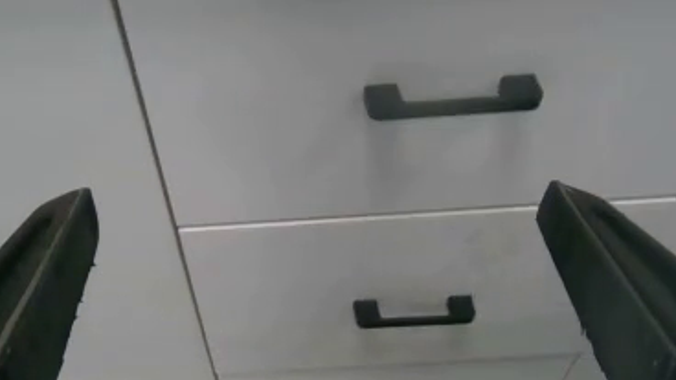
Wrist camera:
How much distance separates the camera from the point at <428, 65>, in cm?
approx. 37.1 centimeters
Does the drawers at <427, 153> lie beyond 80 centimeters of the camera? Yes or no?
no
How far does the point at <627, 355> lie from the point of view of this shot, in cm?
approx. 10.1 centimeters
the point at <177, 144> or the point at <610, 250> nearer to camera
the point at <610, 250>
